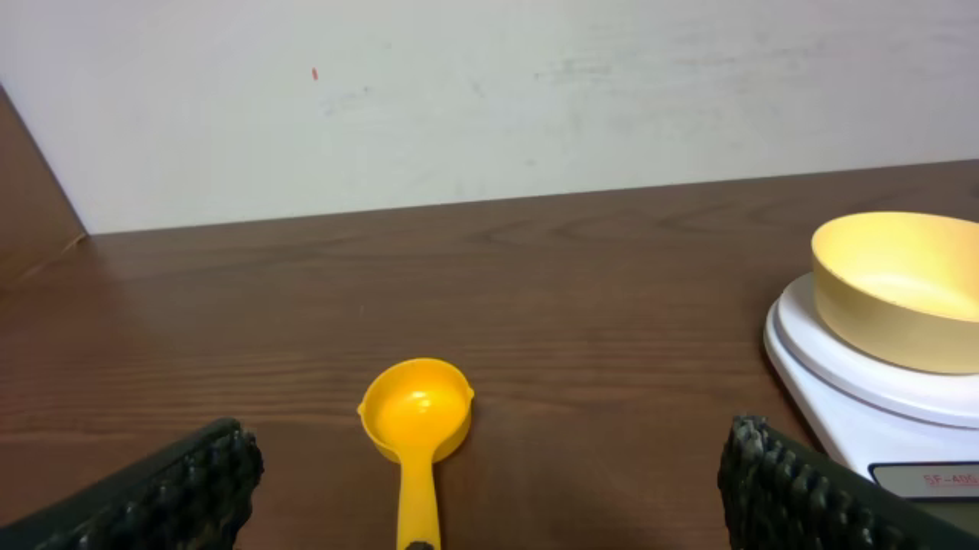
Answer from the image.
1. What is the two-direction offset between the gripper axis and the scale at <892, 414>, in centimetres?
right by 20.9 cm, down by 10.6 cm
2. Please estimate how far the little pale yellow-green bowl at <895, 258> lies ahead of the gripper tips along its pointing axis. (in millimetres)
220 mm
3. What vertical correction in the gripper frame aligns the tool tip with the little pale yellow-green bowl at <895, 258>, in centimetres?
down by 5.8 cm
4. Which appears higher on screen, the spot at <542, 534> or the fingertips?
the fingertips
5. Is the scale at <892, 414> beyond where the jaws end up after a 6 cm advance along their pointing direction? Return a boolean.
true
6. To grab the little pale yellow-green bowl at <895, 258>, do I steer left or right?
right
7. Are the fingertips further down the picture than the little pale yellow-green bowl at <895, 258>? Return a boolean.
true
